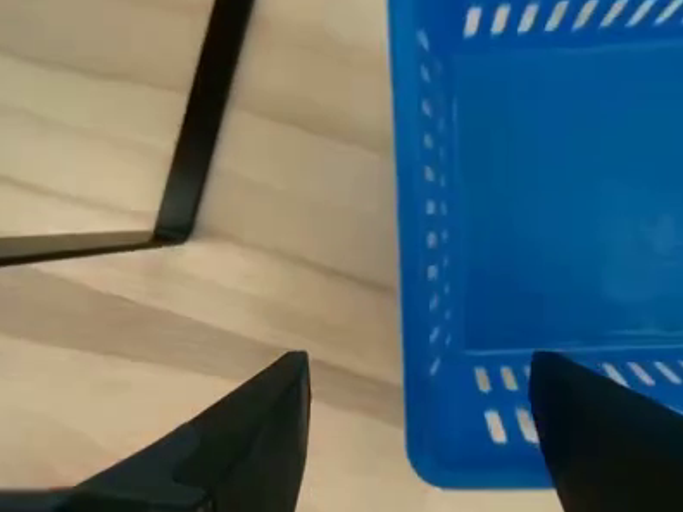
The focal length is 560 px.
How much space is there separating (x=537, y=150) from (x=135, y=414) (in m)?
0.152

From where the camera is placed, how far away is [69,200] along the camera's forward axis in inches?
7.17

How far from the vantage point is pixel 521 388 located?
5.87 inches

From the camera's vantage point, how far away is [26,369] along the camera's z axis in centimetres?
18.8

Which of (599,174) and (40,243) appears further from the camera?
(40,243)

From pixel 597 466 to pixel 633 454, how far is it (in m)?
0.010

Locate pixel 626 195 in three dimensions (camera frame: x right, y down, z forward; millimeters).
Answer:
(85, -18, 161)

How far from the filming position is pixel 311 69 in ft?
0.560

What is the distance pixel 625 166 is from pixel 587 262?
0.100ft

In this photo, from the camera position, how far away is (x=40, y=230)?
0.184 m

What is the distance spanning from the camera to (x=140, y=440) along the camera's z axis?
0.184 meters

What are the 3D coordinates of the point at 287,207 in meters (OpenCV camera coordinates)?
(-0.016, -0.015, 0.174)

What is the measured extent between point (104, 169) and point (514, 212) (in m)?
0.128

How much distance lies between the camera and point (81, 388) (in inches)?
7.31

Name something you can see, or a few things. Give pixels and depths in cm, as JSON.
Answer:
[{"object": "blue basket", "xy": [671, 221], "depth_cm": 16.0}]

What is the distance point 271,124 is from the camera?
0.568 feet

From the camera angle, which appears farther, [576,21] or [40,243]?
[40,243]
